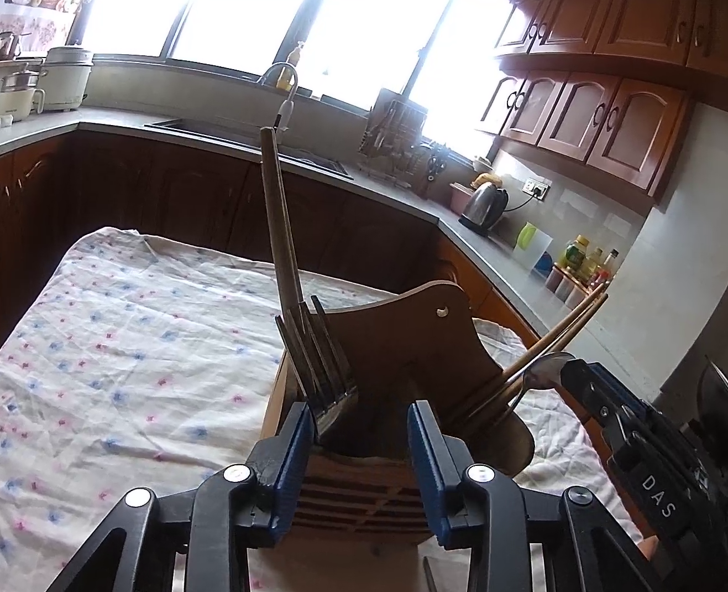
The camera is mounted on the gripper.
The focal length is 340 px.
[INFO] pixel [388, 231] observed depth: 1.2 m.
[INFO] 3D distance between pixel [190, 166] and pixel [189, 252]: 0.8 m.
[INFO] pixel [156, 463] depth: 0.2 m.
[INFO] pixel [189, 252] depth (from camera): 0.4 m.
